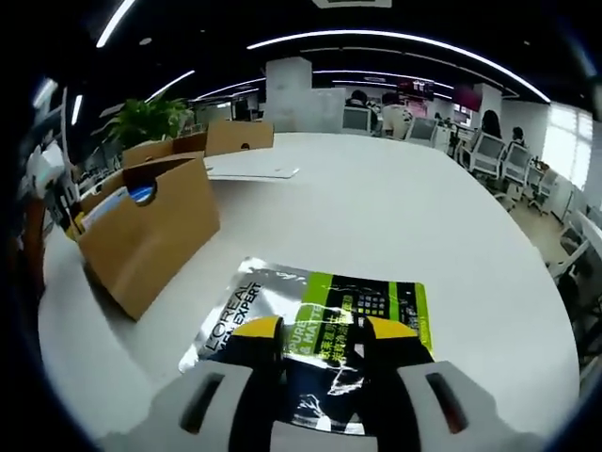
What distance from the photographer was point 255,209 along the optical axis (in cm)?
26.5

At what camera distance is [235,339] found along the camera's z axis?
0.08 m

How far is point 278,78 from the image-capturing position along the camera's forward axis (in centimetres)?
421.9

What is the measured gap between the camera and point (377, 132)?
91.01 inches

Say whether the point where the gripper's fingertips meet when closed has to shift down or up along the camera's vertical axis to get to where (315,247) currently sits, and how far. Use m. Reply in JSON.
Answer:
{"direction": "up", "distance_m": 0.038}

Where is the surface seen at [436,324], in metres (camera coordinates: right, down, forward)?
(0.094, 0.073, 0.119)

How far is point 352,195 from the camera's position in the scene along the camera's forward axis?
0.30 m

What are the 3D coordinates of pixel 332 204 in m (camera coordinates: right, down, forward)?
(0.024, -0.034, 0.271)

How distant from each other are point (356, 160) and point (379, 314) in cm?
40.6

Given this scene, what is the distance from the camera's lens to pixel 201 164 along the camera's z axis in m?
0.17

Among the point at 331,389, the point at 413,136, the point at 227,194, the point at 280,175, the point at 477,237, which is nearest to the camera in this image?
the point at 331,389

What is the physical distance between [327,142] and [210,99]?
583.9 cm

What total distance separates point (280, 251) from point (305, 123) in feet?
3.07

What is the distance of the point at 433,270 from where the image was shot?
165mm

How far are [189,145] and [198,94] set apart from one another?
6.15m

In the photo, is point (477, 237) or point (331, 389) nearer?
point (331, 389)

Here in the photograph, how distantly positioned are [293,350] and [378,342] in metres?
0.06

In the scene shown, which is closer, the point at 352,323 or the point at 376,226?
the point at 352,323

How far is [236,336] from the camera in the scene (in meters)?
0.08

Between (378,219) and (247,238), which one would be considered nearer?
(247,238)

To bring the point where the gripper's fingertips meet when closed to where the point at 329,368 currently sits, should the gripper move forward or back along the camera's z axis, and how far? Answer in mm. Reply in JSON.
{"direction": "back", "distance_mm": 29}

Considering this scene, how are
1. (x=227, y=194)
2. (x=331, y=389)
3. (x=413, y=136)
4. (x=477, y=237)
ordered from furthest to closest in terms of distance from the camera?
1. (x=413, y=136)
2. (x=227, y=194)
3. (x=477, y=237)
4. (x=331, y=389)

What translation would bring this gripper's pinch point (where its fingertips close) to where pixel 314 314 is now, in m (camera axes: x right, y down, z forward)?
(-0.012, 0.005, 0.006)

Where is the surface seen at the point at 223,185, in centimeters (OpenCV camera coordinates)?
(-17.9, -8.8, 35.1)

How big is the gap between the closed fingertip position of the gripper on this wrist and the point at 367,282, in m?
0.05

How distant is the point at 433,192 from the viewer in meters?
0.32

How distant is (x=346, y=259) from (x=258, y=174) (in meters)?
0.28
